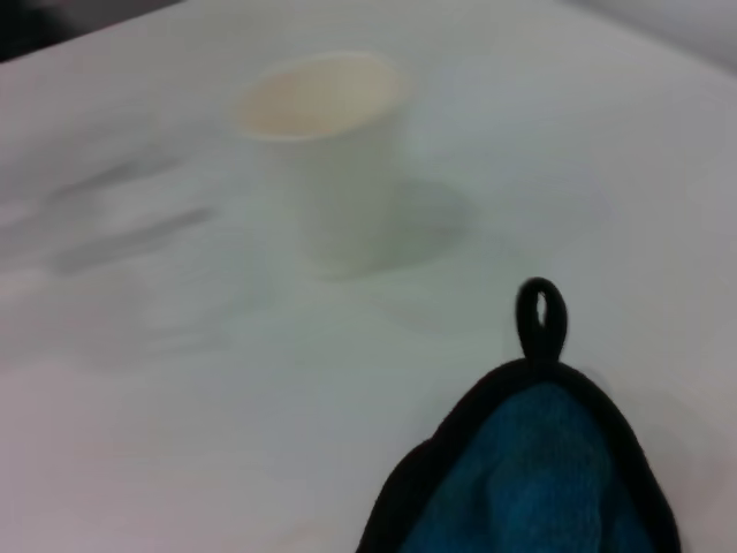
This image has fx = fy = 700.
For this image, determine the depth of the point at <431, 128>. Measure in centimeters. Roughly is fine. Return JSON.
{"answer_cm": 39}
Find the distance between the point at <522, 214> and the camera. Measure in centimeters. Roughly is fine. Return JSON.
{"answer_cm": 33}
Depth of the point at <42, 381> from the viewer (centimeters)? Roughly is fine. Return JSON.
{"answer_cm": 30}
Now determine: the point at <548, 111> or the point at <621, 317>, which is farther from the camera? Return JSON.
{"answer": "point at <548, 111>"}
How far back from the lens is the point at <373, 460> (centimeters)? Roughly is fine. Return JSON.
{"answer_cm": 25}
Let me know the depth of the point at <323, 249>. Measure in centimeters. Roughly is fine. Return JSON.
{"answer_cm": 31}
